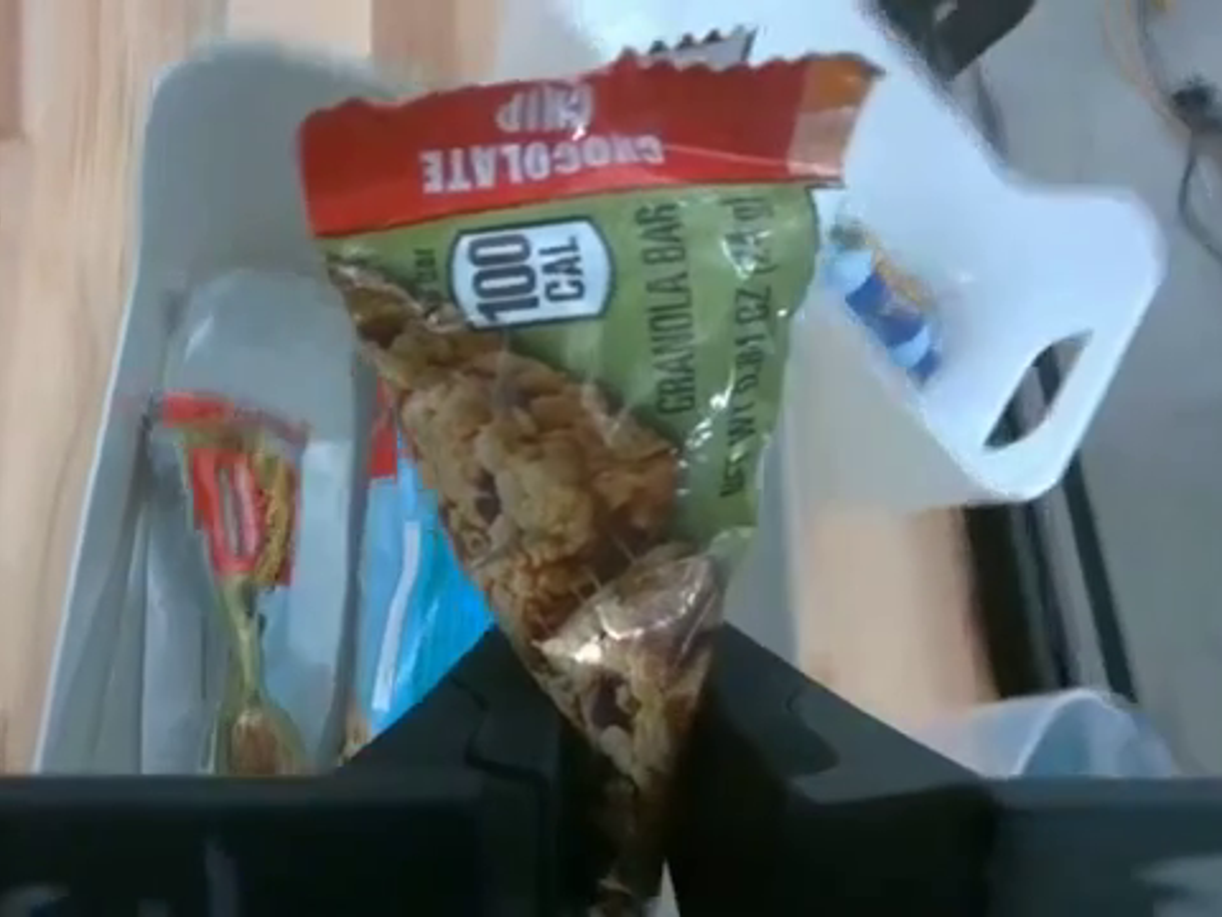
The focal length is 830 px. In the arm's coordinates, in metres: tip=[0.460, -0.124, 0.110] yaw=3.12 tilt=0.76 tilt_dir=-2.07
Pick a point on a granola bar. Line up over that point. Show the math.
Granola bar: at (558, 383)
Going straight down, the gripper lands at: (404, 651)
Error right in the picture: about -0.024 m (measured parallel to the ground, though from here the point appears right of the landing spot)
Error up in the picture: about 0.013 m
Picture right, in the arm's axes = (cos(yaw), sin(yaw)) = (cos(3.12), sin(3.12)) = (-1.000, 0.022)
Picture up, in the arm's axes = (-sin(yaw), cos(yaw)) = (-0.022, -1.000)
Move = error right * picture right + error up * picture up = -0.024 * (-1.000, 0.022) + 0.013 * (-0.022, -1.000) = (0.024, -0.014) m
Target = tip + move = (0.460, -0.124) + (0.024, -0.014) = (0.484, -0.138) m
Distance to move = sqrt(0.024^2 + (-0.014)^2) = 0.028 m
Lined up before moving (within 0.02 m)? 0.028 >= 0.02, so no
